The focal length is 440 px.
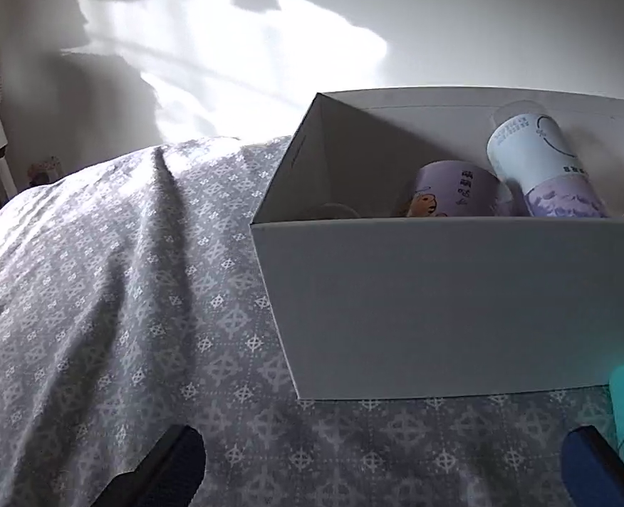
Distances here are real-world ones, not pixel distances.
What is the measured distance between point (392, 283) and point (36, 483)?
0.22 m

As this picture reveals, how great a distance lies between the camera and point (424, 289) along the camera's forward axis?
0.587 ft

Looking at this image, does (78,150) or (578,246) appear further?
(78,150)

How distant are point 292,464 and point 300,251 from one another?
101 mm

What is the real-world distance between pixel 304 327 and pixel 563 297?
4.62 inches

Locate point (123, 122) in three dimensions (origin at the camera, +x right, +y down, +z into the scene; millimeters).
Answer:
(-561, -393, 1182)

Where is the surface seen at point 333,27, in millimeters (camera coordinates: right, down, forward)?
(35, -549, 972)

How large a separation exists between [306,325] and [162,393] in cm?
10.3

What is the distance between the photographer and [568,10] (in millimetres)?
826

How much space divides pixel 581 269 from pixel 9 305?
439 mm

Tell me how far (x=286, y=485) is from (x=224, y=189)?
32.5cm

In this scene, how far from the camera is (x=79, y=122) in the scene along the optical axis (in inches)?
46.77

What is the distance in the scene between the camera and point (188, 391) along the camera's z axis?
236 mm

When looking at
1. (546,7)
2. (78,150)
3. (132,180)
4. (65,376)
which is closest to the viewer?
(65,376)

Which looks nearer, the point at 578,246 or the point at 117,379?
the point at 578,246

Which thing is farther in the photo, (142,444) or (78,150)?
(78,150)

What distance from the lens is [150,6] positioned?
38.65 inches

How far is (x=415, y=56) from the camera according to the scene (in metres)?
0.97

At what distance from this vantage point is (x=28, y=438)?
0.21 metres

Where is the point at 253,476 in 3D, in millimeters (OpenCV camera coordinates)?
(-31, 103, 188)

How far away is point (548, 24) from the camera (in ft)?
2.82

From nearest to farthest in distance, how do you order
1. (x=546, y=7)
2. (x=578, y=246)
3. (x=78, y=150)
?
1. (x=578, y=246)
2. (x=546, y=7)
3. (x=78, y=150)

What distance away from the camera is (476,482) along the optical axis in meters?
0.17
